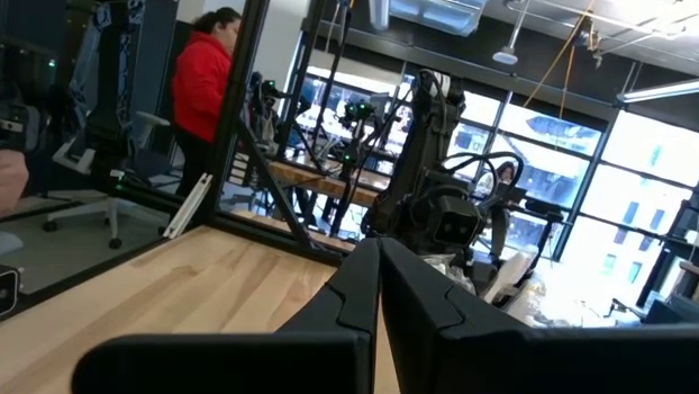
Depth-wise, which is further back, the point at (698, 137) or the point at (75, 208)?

The point at (698, 137).

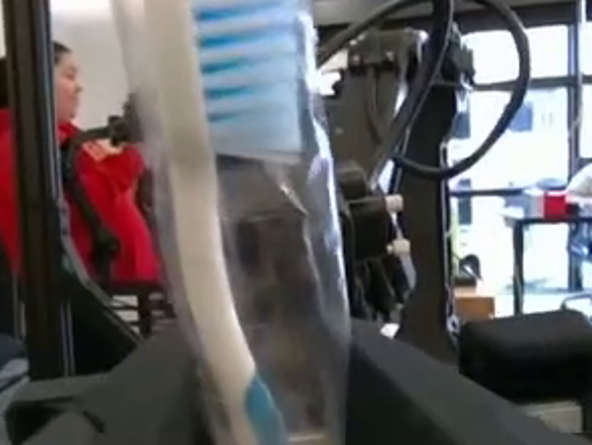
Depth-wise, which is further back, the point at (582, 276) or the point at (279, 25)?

The point at (582, 276).

